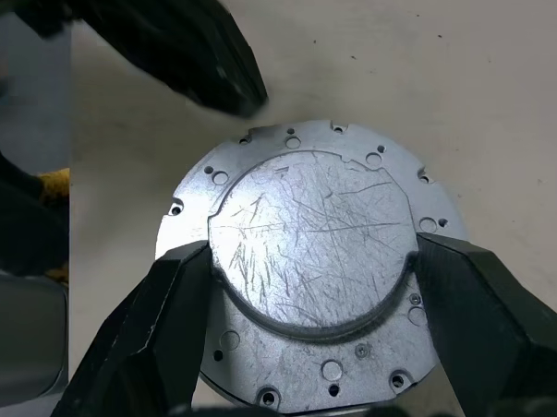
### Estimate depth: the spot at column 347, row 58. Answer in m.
0.198

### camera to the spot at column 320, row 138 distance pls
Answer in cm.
11.7

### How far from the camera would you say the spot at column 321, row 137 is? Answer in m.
0.117

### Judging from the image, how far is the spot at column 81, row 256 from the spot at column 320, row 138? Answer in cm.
10.3

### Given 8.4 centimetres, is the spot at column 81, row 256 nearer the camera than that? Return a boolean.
false

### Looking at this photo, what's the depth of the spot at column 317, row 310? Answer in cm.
8.9

